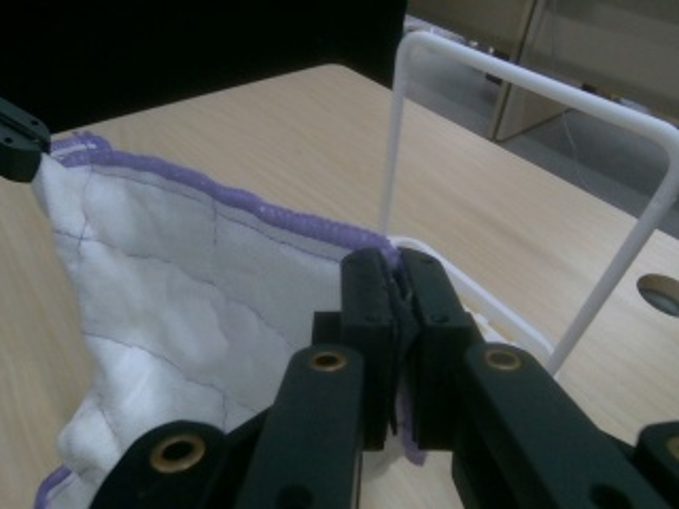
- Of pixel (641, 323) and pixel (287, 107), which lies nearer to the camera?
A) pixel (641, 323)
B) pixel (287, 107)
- A
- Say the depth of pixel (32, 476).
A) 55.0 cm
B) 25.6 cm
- B
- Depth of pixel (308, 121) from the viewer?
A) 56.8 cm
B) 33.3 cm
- A
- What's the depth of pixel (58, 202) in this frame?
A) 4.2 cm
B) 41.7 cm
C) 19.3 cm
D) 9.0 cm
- C
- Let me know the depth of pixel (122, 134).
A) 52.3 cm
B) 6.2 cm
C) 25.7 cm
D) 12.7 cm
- A
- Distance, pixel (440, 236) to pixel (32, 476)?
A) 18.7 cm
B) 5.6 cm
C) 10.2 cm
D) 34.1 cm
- D
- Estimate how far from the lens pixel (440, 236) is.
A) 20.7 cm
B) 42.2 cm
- B
